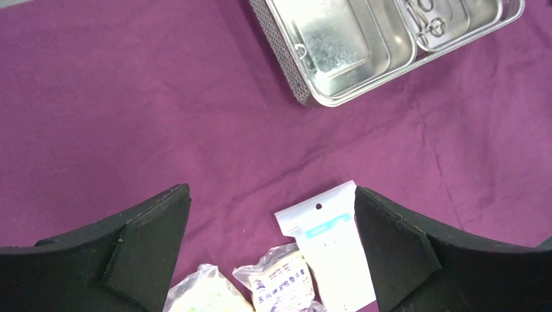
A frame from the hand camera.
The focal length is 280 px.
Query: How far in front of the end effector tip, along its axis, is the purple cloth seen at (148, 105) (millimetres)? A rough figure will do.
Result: 177 millimetres
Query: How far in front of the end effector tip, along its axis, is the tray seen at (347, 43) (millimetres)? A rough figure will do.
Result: 285 millimetres
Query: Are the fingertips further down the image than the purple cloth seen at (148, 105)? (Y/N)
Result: Y
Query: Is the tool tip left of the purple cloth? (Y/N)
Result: N
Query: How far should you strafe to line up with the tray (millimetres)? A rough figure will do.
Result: 101 millimetres to the right
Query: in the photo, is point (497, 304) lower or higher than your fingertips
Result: lower
